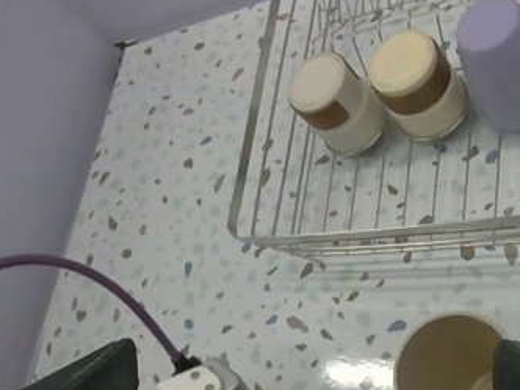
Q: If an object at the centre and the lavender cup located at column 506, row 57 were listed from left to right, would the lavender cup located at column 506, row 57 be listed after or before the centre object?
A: After.
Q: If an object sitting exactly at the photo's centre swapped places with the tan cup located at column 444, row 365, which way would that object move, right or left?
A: Right.
